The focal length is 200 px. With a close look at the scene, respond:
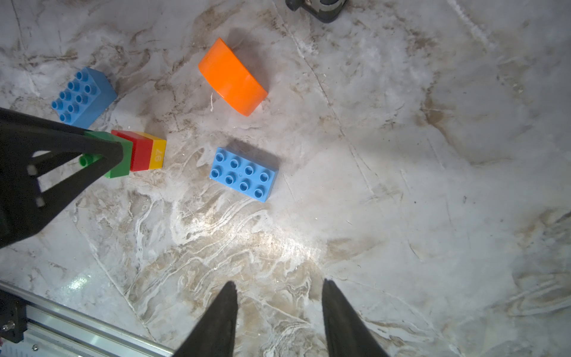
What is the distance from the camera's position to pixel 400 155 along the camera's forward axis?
0.19 meters

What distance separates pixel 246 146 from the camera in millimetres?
216

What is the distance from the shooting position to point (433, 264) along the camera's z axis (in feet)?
0.64

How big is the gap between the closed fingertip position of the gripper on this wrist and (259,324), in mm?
188

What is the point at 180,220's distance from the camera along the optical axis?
0.797 ft

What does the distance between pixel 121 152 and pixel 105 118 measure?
10.8 centimetres

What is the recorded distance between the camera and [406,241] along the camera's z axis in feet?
0.65

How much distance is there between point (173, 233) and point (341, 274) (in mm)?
203

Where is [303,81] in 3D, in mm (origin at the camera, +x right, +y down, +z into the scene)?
(22, -87, 196)

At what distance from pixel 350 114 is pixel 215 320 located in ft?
0.60

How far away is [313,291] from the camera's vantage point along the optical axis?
223mm

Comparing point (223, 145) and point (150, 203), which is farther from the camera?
point (150, 203)

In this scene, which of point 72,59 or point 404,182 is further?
point 72,59

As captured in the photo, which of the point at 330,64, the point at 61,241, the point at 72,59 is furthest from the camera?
the point at 61,241

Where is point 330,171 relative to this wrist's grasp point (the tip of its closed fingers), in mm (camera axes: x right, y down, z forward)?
(49, -56, 108)

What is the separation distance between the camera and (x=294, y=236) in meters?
0.22

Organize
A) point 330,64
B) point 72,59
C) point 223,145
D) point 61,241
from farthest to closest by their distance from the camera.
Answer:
point 61,241, point 72,59, point 223,145, point 330,64

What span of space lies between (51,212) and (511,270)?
37.3cm

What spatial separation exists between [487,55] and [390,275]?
202 millimetres

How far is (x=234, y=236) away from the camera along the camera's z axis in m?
0.23

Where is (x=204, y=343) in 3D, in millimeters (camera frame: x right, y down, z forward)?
(-24, 47, 61)

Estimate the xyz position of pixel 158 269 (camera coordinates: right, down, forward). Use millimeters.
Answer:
(-158, 112, 259)

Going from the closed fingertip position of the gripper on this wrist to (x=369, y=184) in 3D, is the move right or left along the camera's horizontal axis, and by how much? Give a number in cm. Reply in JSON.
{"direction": "right", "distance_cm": 8.6}

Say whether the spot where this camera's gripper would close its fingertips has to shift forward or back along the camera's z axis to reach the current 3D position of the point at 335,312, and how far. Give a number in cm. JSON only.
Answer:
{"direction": "back", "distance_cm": 2.2}

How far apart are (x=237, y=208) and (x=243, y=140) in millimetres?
72

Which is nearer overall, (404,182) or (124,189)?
(404,182)

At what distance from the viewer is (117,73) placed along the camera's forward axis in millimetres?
233
